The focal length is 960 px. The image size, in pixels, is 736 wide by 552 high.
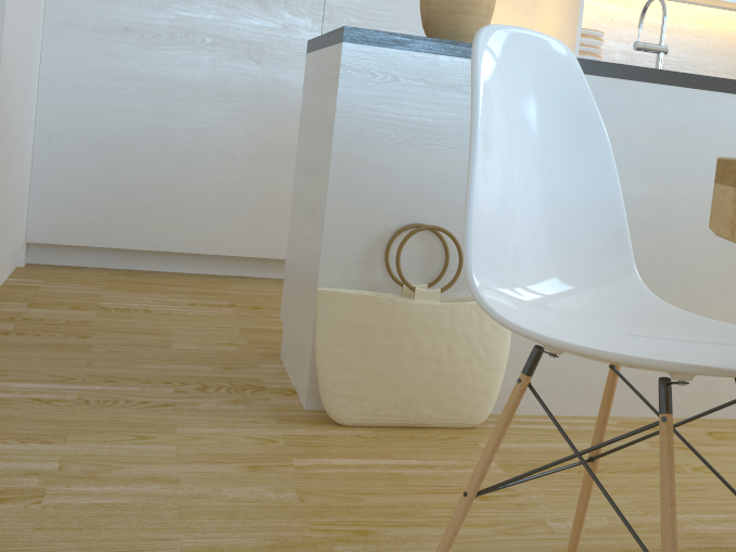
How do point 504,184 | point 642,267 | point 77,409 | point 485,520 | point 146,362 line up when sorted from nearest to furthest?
point 504,184, point 485,520, point 77,409, point 642,267, point 146,362

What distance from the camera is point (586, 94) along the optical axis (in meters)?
1.58

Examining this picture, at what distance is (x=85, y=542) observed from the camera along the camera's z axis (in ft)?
5.36

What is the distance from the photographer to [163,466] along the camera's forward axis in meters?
1.99

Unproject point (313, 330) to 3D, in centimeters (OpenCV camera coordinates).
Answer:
(-13, 13, 240)

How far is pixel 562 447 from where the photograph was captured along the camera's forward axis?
232cm

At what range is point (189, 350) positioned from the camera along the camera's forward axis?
290 cm

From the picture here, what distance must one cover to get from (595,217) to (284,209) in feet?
8.83

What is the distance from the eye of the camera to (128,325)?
314 cm

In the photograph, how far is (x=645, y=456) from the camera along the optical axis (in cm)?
231

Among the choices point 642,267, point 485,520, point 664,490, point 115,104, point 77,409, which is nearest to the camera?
point 664,490

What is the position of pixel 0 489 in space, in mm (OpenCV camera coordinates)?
(-653, 378, 1813)

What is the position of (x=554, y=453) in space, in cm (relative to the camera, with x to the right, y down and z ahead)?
(44, 42, 227)

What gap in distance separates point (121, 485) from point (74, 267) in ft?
7.74

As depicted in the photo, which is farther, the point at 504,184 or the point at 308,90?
the point at 308,90

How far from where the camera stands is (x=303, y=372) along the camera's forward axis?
2.50m

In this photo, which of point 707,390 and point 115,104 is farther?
point 115,104

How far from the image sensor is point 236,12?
3960 millimetres

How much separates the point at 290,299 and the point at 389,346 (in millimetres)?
592

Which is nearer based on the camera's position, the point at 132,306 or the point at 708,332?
the point at 708,332

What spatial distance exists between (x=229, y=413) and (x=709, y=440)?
122cm

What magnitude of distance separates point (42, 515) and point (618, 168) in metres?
1.60

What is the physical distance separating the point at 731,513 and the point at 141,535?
1.17 m
